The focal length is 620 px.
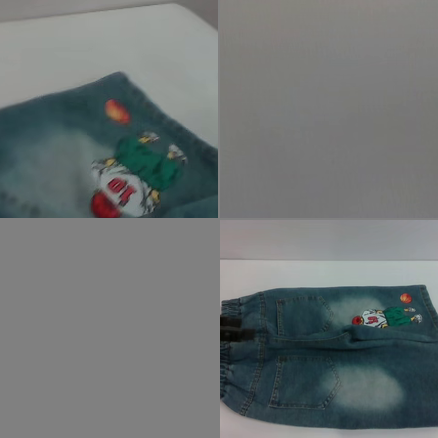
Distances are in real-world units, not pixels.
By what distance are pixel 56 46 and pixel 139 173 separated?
7.01 inches

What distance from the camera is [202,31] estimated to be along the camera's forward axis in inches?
35.16

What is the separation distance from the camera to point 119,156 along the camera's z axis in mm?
534

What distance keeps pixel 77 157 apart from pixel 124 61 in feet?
0.673

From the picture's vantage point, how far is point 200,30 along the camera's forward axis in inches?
35.11

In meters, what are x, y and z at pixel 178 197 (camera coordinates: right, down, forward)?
(0.058, 0.075, 0.525)

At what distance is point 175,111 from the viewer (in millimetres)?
650

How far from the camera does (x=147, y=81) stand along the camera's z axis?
674 mm

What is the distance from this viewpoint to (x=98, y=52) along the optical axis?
670 millimetres

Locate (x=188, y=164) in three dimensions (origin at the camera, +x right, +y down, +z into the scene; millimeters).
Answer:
(73, 51, 575)

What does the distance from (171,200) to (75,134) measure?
0.319ft

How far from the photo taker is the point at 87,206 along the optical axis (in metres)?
0.463

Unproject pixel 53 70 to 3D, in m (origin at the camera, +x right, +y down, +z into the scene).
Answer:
(-0.053, -0.037, 0.593)

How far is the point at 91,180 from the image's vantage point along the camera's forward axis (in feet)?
1.602

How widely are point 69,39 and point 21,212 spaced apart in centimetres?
28.0

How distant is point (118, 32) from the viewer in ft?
2.420

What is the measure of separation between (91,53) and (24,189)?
0.254 meters
